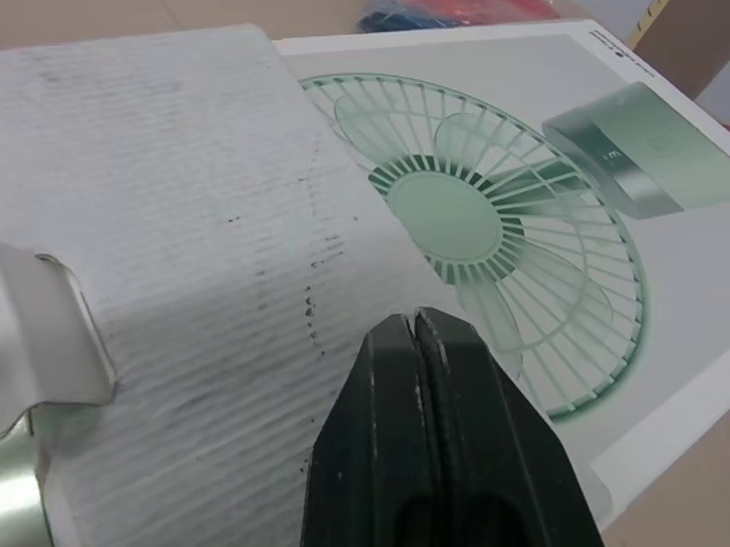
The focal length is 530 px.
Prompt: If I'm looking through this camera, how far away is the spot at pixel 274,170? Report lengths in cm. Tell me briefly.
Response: The camera is separated from the spot at pixel 274,170 by 12.3 centimeters.

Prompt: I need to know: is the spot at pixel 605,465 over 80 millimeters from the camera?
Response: yes

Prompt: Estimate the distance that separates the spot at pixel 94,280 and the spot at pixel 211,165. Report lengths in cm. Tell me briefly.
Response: The spot at pixel 94,280 and the spot at pixel 211,165 are 3.7 centimeters apart.

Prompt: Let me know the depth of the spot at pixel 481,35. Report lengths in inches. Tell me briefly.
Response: The spot at pixel 481,35 has a depth from the camera of 7.6 inches.

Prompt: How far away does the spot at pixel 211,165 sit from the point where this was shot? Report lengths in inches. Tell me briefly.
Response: Seen from the camera, the spot at pixel 211,165 lies at a depth of 4.7 inches.

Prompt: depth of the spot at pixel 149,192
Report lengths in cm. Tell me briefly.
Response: Seen from the camera, the spot at pixel 149,192 lies at a depth of 11.0 centimeters.

